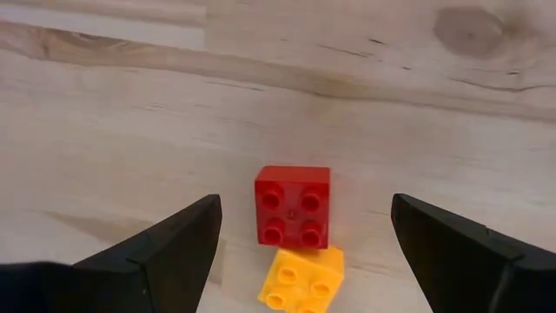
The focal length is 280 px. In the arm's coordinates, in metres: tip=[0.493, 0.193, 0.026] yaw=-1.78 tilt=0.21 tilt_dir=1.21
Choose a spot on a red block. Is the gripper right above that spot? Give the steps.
Red block: pixel (293, 207)
Spot straight below the gripper: (313, 194)
Gap right in the image ≈ -0.008 m
Gap up in the image ≈ -0.007 m
Image right, in the arm's axes = (cos(yaw), sin(yaw)) = (cos(-1.78), sin(-1.78)) = (-0.208, -0.978)
Image up, in the arm's axes = (-sin(yaw), cos(yaw)) = (0.978, -0.208)
Move = gap right · image right + gap up · image up = -0.008 · (-0.208, -0.978) + (-0.007) · (0.978, -0.208) = (-0.005, 0.009) m
New position = tip + move = (0.493, 0.193) + (-0.005, 0.009) = (0.488, 0.202) m
Length of the move = √((-0.005)² + 0.009²) = 0.010 m
Lined up (within 0.02 m)? 0.010 < 0.02, so yes
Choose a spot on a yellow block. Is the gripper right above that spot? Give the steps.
Yellow block: pixel (301, 276)
Spot straight below the gripper: (313, 194)
Gap right in the image ≈ -0.004 m
Gap up in the image ≈ -0.041 m
Image right, in the arm's axes = (cos(yaw), sin(yaw)) = (cos(-1.78), sin(-1.78)) = (-0.208, -0.978)
Image up, in the arm's axes = (-sin(yaw), cos(yaw)) = (0.978, -0.208)
Move = gap right · image right + gap up · image up = -0.004 · (-0.208, -0.978) + (-0.041) · (0.978, -0.208) = (-0.039, 0.012) m
New position = tip + move = (0.493, 0.193) + (-0.039, 0.012) = (0.454, 0.205) m
Length of the move = √((-0.039)² + 0.012²) = 0.041 m
Lined up (within 0.02 m)? 0.041 ≥ 0.02, so no
